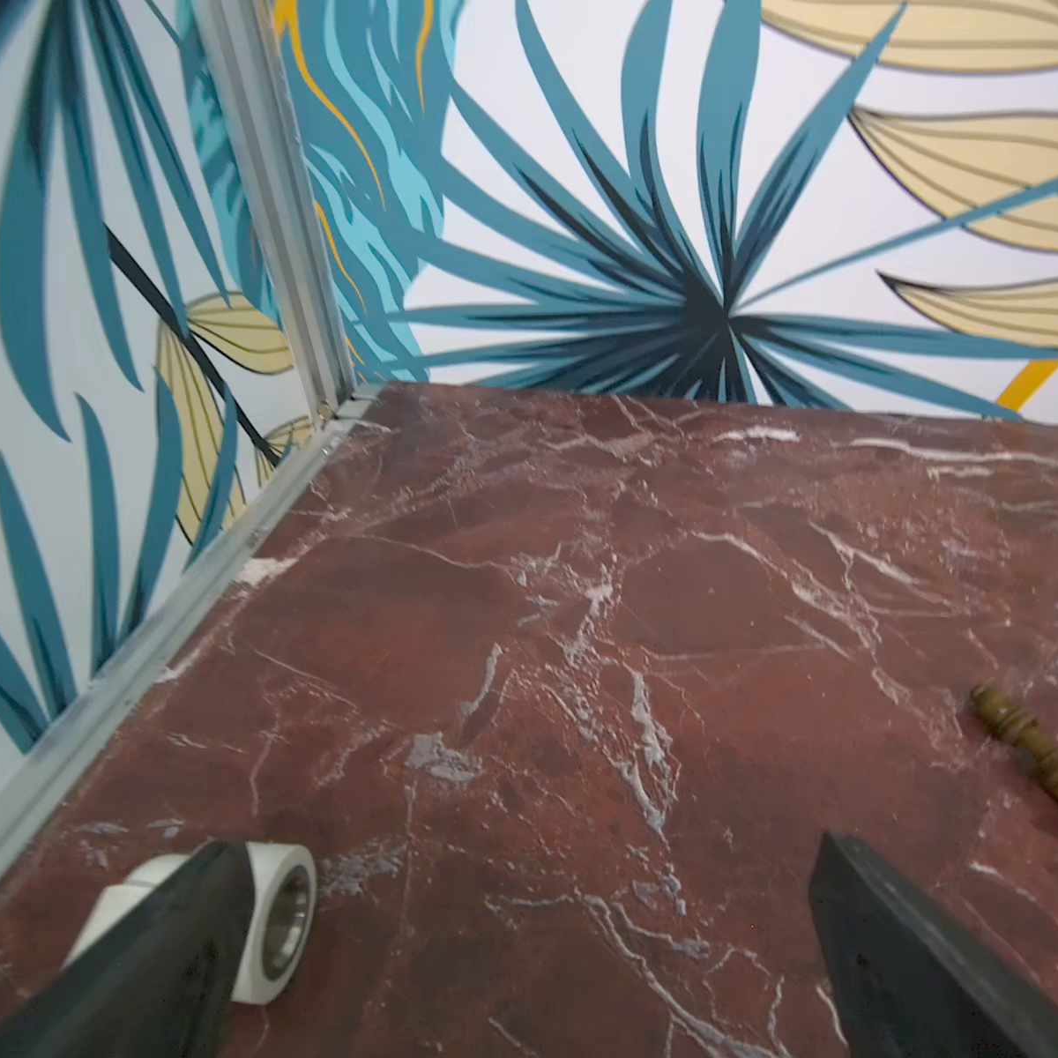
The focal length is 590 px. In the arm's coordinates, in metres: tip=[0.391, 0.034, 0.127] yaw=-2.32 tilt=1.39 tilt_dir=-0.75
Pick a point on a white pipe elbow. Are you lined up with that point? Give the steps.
White pipe elbow: pixel (282, 914)
Where the gripper would land if it went straight down: below the picture
Offset right in the picture ≈ -0.077 m
Offset up in the picture ≈ 0.032 m
Picture right, in the arm's axes = (cos(yaw), sin(yaw)) = (cos(-2.32), sin(-2.32)) = (-0.681, -0.732)
Picture up, in the arm's axes = (-sin(yaw), cos(yaw)) = (0.732, -0.681)
Move = offset right × picture right + offset up × picture up = -0.077 × (-0.681, -0.732) + 0.032 × (0.732, -0.681) = (0.076, 0.035) m
Goal = tip + move = (0.391, 0.034) + (0.076, 0.035) = (0.467, 0.069) m
Distance to move = √(0.076² + 0.035²) = 0.084 m
Lined up (within 0.02 m)? 0.084 ≥ 0.02, so no
